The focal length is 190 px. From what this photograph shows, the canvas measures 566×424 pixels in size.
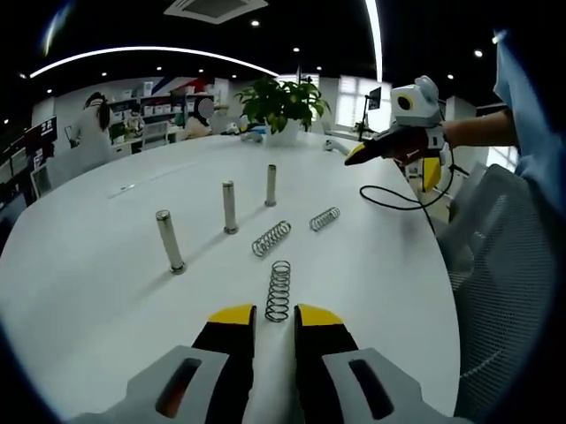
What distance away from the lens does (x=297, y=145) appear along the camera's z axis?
843mm

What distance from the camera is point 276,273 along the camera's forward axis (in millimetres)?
157

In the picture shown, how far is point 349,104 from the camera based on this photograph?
4.394 m

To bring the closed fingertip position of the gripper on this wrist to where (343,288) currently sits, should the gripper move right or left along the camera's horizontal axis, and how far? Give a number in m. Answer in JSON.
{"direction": "right", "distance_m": 0.052}

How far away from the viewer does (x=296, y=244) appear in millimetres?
195

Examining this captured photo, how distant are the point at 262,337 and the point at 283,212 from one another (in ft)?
0.571

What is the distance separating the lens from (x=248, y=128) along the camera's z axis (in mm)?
1187

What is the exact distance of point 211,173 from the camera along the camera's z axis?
1.295 feet

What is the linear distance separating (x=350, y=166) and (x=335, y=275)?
0.483 m

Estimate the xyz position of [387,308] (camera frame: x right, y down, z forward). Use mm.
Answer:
(91, 74, 123)

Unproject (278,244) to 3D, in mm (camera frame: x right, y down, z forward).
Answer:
(0, 26, 194)

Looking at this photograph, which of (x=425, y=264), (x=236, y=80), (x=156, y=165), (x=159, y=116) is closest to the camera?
(x=425, y=264)

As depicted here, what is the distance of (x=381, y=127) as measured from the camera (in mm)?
4107

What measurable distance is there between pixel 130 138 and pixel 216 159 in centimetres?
342.7

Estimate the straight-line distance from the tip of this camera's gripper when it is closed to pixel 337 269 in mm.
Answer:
72

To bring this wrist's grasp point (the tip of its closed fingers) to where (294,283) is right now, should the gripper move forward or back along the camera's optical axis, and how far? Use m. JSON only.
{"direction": "forward", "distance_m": 0.033}

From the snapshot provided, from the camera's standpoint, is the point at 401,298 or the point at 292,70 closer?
the point at 401,298

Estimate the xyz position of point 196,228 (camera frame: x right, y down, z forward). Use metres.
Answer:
(-0.097, 0.010, 0.208)

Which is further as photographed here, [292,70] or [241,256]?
[292,70]

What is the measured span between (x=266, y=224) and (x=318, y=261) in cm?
8.1

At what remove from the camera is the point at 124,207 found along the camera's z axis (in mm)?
242

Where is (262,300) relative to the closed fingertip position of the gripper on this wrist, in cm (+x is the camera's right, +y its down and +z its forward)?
(-1.5, 0.3, 1.6)

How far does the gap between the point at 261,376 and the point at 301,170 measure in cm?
43.2

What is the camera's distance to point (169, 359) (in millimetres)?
44

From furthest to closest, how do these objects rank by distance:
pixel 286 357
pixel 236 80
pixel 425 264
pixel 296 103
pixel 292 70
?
1. pixel 236 80
2. pixel 292 70
3. pixel 296 103
4. pixel 425 264
5. pixel 286 357

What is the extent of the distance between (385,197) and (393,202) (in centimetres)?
2.5

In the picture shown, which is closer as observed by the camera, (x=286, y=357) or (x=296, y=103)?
(x=286, y=357)
